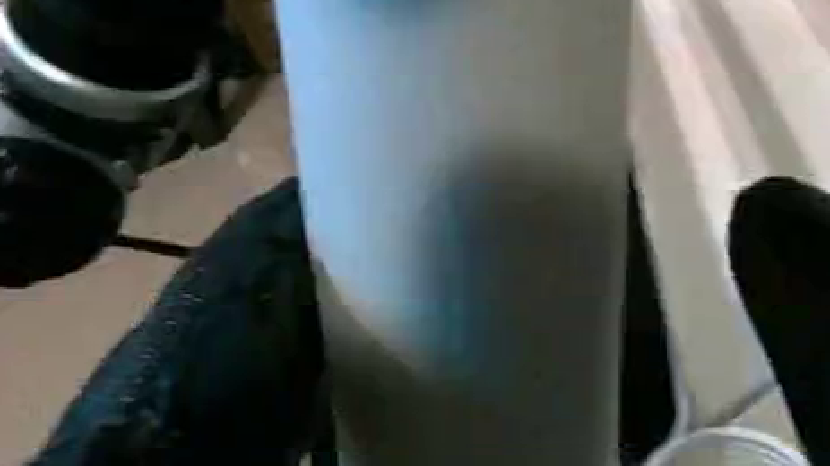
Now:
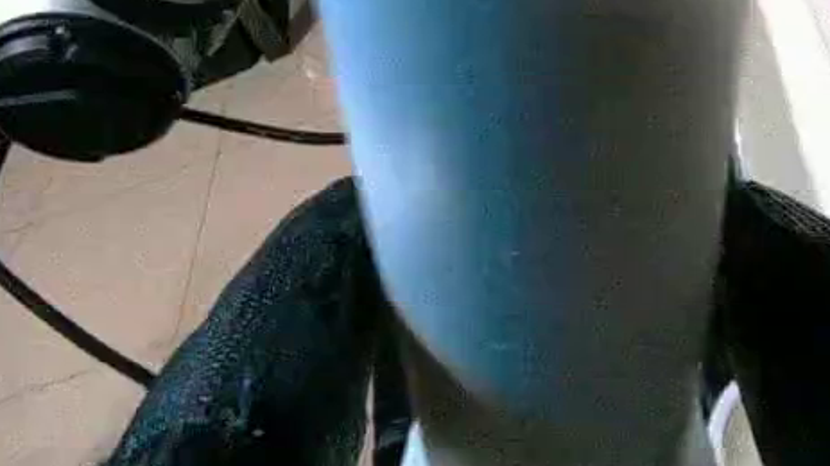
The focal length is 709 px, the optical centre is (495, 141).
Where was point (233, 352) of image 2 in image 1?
on the gripper
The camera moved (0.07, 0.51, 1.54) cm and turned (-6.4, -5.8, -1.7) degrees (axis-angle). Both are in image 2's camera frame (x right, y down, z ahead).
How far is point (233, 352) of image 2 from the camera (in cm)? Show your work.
Same point in image 1: it moves with the camera, so can't triangulate
Estimated depth ~ 6.6 cm
